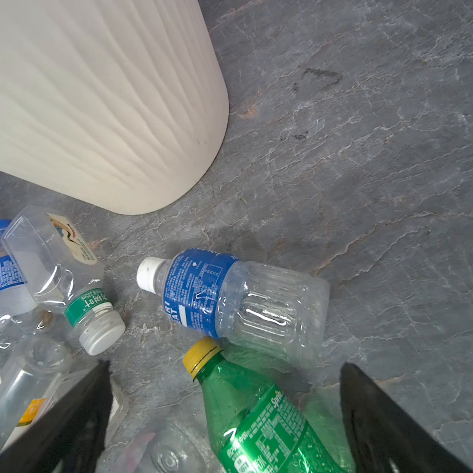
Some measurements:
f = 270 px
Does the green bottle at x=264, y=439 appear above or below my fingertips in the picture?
below
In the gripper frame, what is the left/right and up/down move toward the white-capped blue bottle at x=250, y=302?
right: 2.0 centimetres, down: 4.1 centimetres
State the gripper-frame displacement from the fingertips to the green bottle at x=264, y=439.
right: 2.6 centimetres, down: 9.8 centimetres, forward: 3.1 centimetres
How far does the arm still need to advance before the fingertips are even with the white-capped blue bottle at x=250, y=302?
8.3 centimetres
